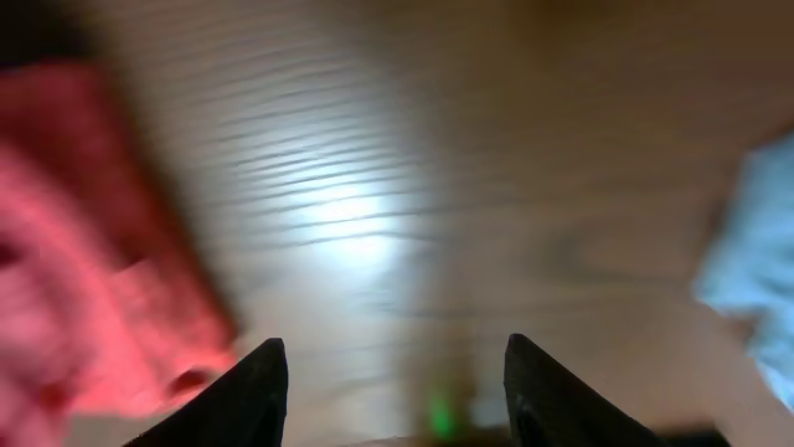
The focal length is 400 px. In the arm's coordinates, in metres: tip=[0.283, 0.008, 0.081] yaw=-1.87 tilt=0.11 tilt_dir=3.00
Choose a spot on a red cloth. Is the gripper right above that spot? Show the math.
Red cloth: at (117, 333)
Spot straight below the gripper: (390, 190)
Error right in the image ≈ -0.121 m
Error up in the image ≈ -0.054 m
Image right, in the arm's axes = (cos(yaw), sin(yaw)) = (cos(-1.87), sin(-1.87)) = (-0.295, -0.956)
Image up, in the arm's axes = (-sin(yaw), cos(yaw)) = (0.956, -0.295)
Move = error right · image right + error up · image up = -0.121 · (-0.295, -0.956) + (-0.054) · (0.956, -0.295) = (-0.016, 0.132) m
New position = tip + move = (0.283, 0.008) + (-0.016, 0.132) = (0.267, 0.140) m
Distance to move = √((-0.016)² + 0.132²) = 0.133 m
Lined up (within 0.02 m)? 0.133 ≥ 0.02, so no
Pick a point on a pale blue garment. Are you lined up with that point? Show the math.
Pale blue garment: at (746, 283)
Spot straight below the gripper: (390, 190)
Error right in the image ≈ 0.174 m
Error up in the image ≈ -0.049 m
Image right, in the arm's axes = (cos(yaw), sin(yaw)) = (cos(-1.87), sin(-1.87)) = (-0.295, -0.956)
Image up, in the arm's axes = (-sin(yaw), cos(yaw)) = (0.956, -0.295)
Move = error right · image right + error up · image up = 0.174 · (-0.295, -0.956) + (-0.049) · (0.956, -0.295) = (-0.098, -0.152) m
New position = tip + move = (0.283, 0.008) + (-0.098, -0.152) = (0.185, -0.144) m
Distance to move = √((-0.098)² + (-0.152)²) = 0.181 m
Lined up (within 0.02 m)? 0.181 ≥ 0.02, so no
